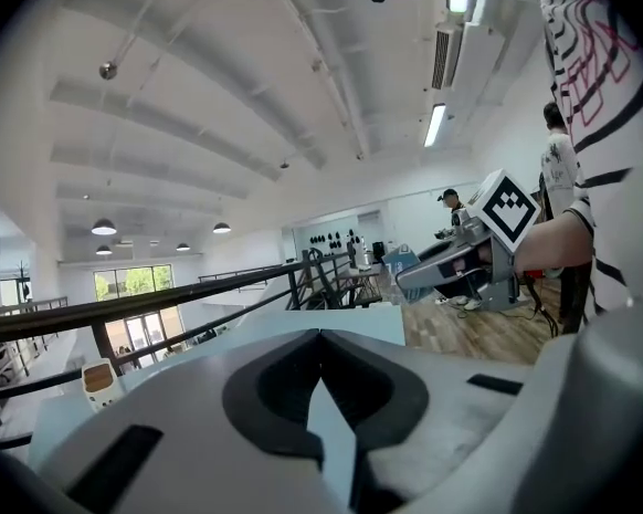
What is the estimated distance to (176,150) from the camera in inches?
95.85

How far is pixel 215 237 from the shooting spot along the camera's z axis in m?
5.915

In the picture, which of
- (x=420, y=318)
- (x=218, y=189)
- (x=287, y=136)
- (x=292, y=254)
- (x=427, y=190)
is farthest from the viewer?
(x=292, y=254)

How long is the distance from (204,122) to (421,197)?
16.760 feet

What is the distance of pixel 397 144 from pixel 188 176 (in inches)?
218.49

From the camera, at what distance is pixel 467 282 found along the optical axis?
0.191m

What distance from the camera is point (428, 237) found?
12.594 ft

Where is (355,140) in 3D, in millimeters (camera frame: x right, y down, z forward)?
(762, -2599, 3220)

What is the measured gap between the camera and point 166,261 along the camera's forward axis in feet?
15.889

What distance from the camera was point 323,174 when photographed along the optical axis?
14.886 feet

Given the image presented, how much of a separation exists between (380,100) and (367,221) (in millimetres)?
3296

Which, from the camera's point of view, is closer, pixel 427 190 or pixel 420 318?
pixel 420 318

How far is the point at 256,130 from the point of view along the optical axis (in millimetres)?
2779

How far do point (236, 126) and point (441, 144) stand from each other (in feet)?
16.100

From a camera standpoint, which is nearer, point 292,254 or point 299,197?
point 299,197

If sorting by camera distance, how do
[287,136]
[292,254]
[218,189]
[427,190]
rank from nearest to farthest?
[287,136], [427,190], [218,189], [292,254]

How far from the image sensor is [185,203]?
166.11 inches

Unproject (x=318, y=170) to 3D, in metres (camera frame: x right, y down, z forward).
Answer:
(-0.080, -2.543, 4.551)

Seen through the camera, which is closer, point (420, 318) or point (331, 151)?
point (420, 318)

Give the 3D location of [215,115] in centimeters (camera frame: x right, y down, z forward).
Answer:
(-189.3, -250.9, 209.7)

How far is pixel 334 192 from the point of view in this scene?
4.511 m

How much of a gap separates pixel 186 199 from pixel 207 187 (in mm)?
998

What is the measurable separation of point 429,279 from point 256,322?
89.6 cm
